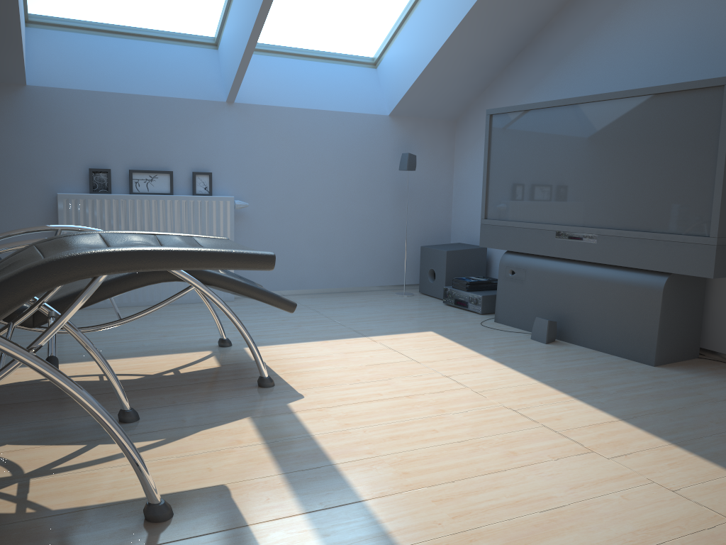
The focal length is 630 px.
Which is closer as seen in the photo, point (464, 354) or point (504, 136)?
point (464, 354)

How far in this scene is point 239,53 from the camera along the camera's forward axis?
435cm

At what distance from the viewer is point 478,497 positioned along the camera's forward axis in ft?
6.00

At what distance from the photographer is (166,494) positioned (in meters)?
1.80

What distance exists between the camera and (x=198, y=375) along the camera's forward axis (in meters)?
2.93

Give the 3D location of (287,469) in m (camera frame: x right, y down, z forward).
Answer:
(-0.24, 0.62, 1.98)

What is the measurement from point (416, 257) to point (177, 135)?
2281 mm

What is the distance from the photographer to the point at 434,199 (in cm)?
564

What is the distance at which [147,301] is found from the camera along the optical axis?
455 cm

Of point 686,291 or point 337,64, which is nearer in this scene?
point 686,291

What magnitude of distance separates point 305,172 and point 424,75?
3.95 ft

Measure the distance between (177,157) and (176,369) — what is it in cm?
214

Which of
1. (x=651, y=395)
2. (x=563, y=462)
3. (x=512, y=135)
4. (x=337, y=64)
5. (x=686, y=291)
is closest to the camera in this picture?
(x=563, y=462)

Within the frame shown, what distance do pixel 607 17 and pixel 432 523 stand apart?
11.8 feet

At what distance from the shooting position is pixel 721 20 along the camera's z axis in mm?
3379

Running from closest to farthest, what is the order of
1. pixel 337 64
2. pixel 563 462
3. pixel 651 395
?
pixel 563 462, pixel 651 395, pixel 337 64

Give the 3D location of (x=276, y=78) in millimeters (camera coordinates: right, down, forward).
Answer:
(-693, -1548, 5018)

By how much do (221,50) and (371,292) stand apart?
7.49 ft

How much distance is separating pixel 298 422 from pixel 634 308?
201 cm

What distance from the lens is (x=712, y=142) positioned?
3.02 meters

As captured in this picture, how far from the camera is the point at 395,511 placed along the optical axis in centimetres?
174

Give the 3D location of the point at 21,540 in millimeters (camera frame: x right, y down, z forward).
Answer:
(-843, 661, 1552)

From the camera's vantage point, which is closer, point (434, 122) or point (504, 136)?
point (504, 136)
